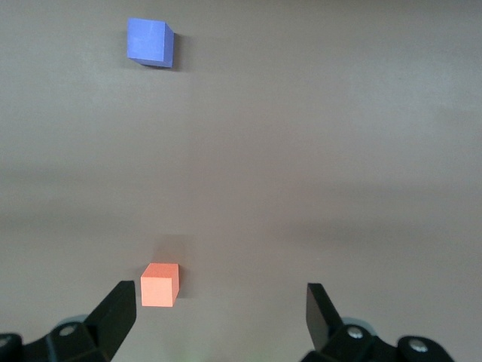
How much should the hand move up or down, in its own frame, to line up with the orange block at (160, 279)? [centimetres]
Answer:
down 17.2
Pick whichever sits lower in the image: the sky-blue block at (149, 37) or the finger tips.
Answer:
the finger tips
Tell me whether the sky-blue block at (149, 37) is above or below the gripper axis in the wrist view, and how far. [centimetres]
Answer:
up 25.4
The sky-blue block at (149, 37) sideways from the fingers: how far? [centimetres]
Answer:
left 13.5
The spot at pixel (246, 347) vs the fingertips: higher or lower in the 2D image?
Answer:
lower
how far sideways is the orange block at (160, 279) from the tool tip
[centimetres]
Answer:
left 14.5
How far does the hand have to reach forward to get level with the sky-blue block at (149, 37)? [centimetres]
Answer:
33.1
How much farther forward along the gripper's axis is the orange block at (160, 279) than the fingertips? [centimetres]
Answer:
38.0
